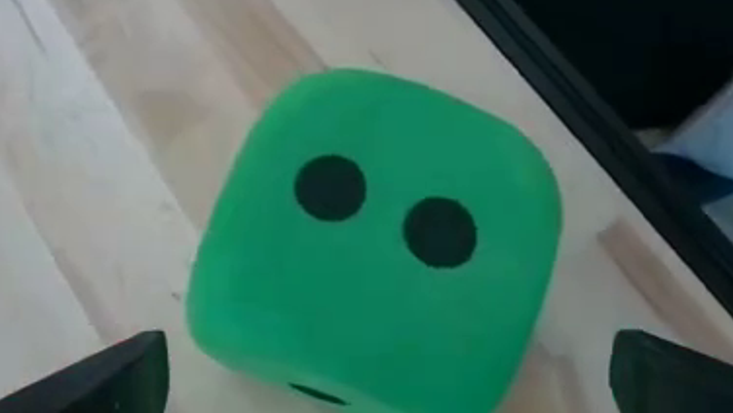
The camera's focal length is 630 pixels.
**Tell me the distance between the camera and point (638,349). In centimeters, please. Number only.**
10.1

**Next: point (43,34) or point (581,404), which is closer to the camera?**
point (581,404)

**How far is point (570,400) from where the picture was taken in centimeters? Number only.**
21.3

**Distance between point (638,349) and point (581,404) please
In centimeters, please. Number only.**
12.4

